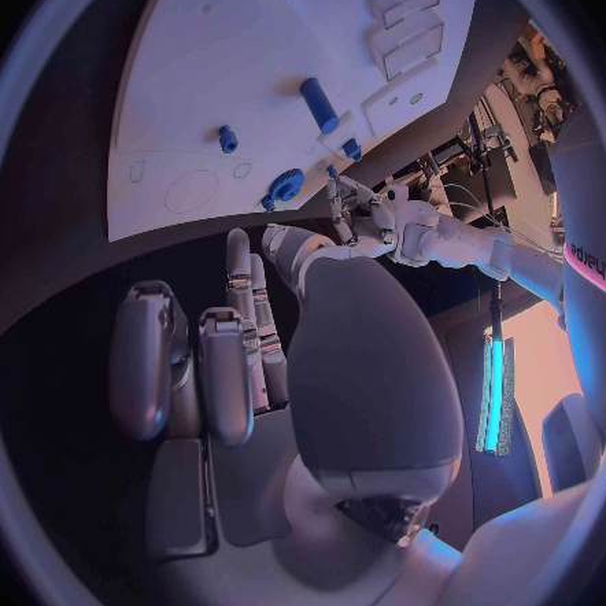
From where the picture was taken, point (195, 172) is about 5.7 inches away.
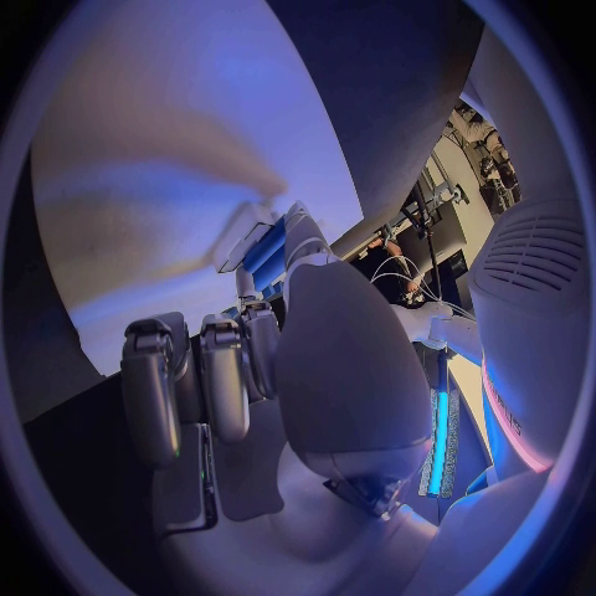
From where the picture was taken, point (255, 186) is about 3.6 inches away.
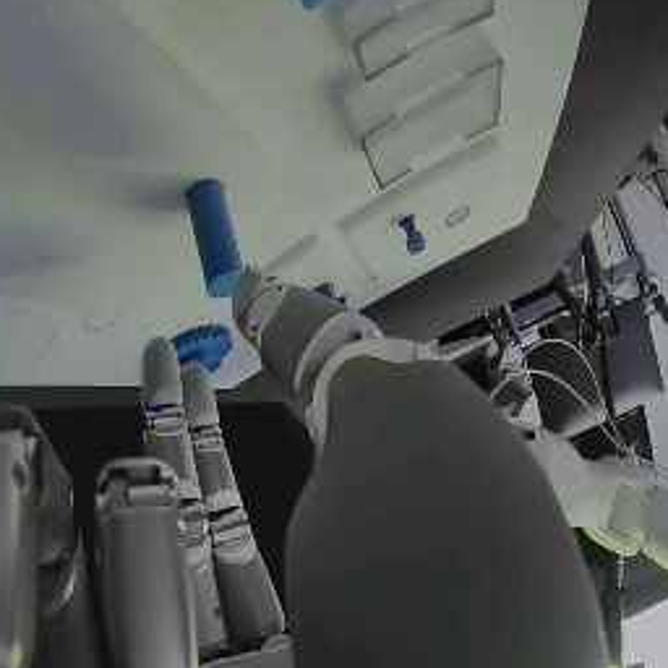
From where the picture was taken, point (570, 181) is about 12.2 inches away.
